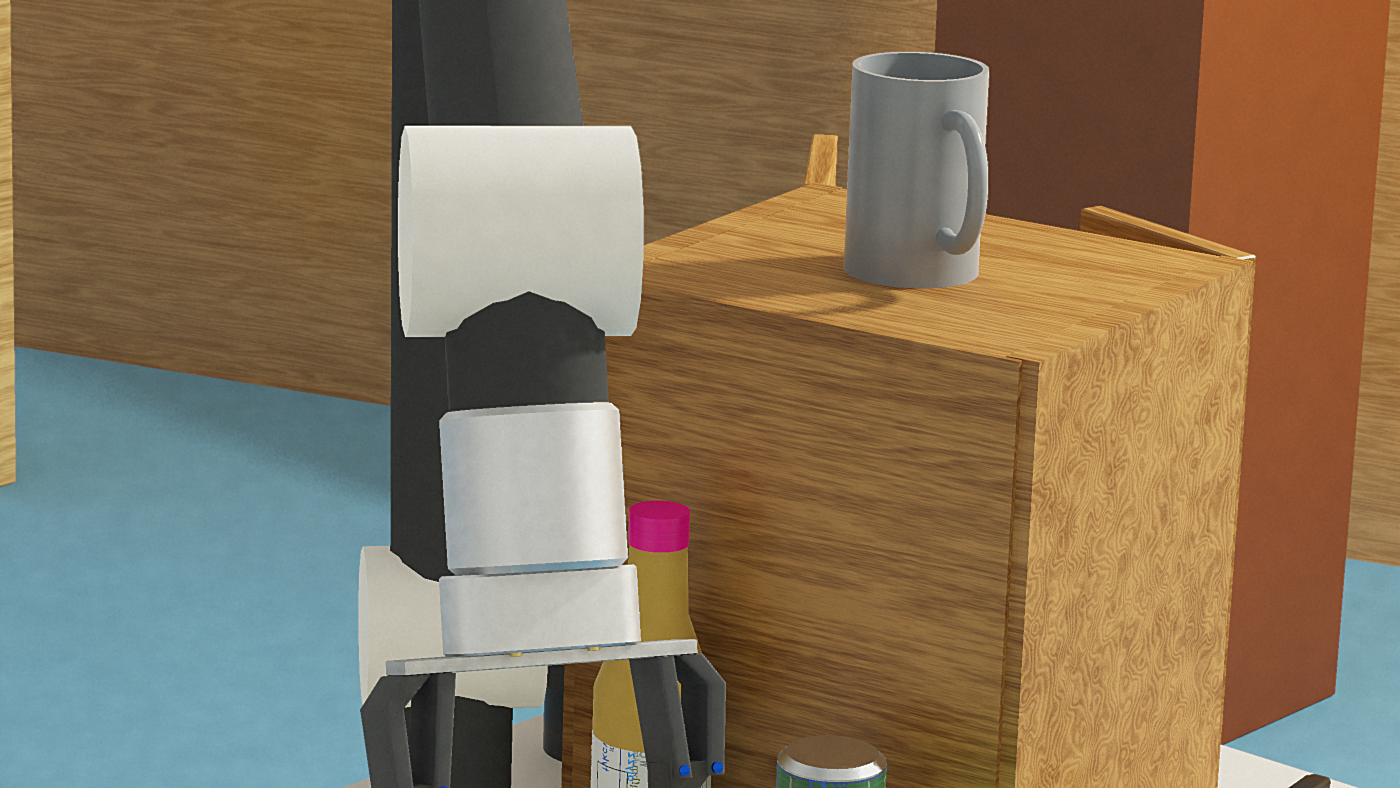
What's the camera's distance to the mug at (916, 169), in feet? 7.2 feet.
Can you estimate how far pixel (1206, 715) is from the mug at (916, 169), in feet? 1.2 feet.
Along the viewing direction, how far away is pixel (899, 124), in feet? 7.2 feet.
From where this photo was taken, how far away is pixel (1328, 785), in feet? 8.0 feet.
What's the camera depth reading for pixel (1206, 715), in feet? 7.6 feet.
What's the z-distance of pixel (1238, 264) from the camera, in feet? 7.4 feet.
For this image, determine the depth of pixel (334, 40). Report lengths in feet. 18.2 feet.
